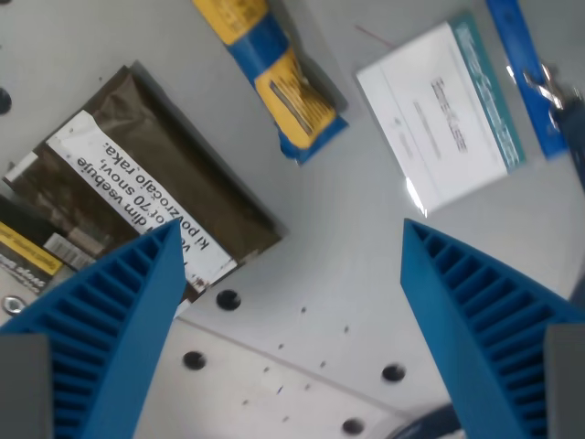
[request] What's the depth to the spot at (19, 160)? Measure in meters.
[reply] Close to 0.360 meters.
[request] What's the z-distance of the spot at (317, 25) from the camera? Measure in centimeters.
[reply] About 32.4 centimeters.
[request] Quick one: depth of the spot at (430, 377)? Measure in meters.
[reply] Estimated at 0.429 meters.
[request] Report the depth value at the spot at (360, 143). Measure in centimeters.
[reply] The spot at (360, 143) sits about 35.3 centimeters away.
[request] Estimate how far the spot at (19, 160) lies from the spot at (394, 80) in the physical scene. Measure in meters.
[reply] About 0.243 meters, straight-line.
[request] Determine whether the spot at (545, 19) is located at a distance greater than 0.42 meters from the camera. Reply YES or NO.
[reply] NO.
